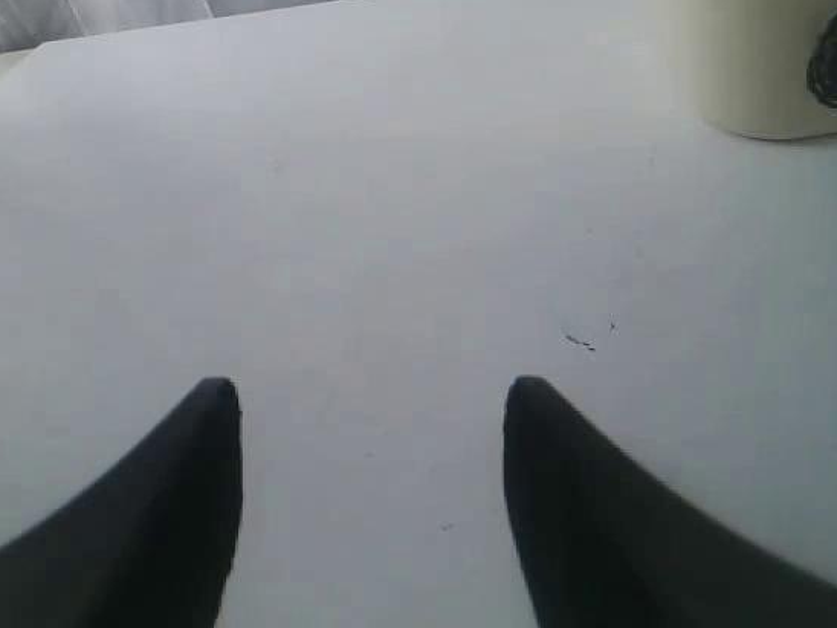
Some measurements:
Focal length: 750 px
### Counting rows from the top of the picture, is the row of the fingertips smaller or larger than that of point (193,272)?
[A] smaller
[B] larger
[B] larger

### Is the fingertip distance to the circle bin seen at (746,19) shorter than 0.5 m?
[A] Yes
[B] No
[A] Yes

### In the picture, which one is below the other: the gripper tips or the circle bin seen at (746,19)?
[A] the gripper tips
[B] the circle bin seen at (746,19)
[A] the gripper tips

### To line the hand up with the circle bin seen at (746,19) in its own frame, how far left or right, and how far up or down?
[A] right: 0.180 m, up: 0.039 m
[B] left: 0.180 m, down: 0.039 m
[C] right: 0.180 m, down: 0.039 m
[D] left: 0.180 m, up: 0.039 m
[A] right: 0.180 m, up: 0.039 m

